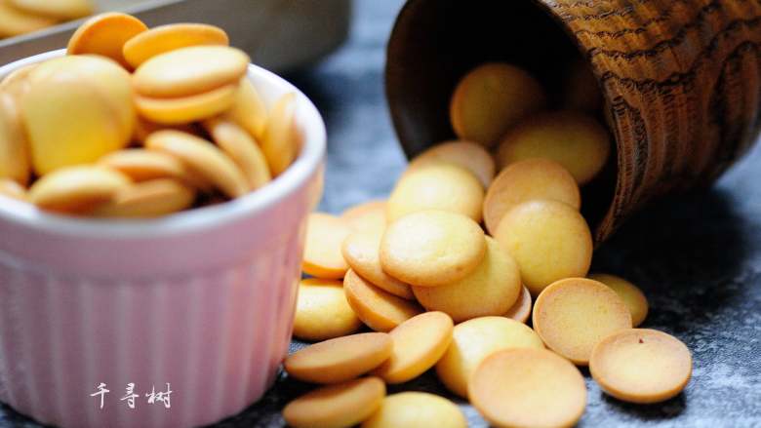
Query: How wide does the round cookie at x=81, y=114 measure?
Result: ~30 millimeters
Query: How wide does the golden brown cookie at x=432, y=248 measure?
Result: ~29 millimeters
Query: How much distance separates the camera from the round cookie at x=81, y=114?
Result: ~325 millimeters
